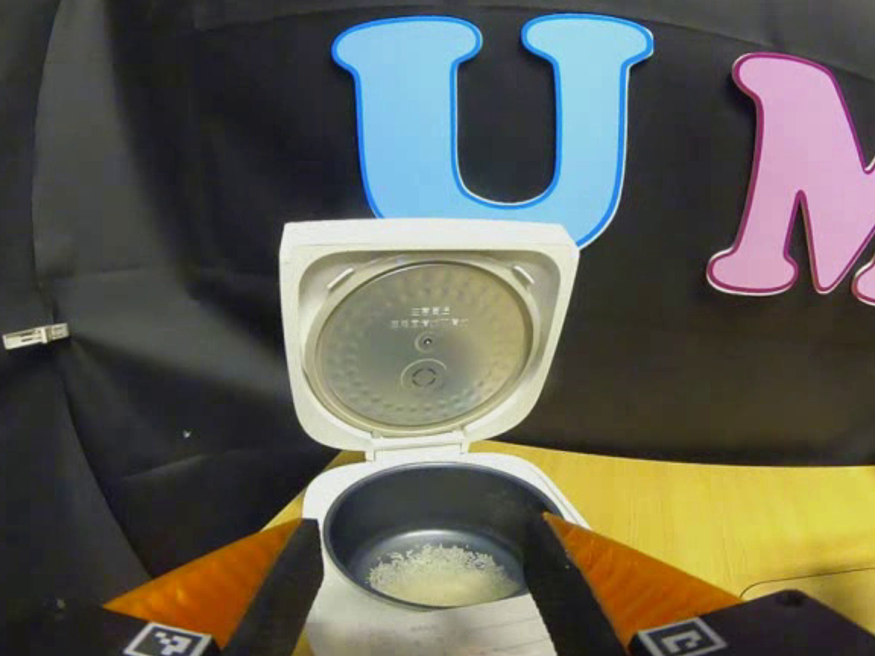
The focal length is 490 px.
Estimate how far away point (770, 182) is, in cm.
36.9
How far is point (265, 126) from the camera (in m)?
0.51
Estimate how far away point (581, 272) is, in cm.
48.3
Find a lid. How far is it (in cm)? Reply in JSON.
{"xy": [423, 296], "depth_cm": 37.3}
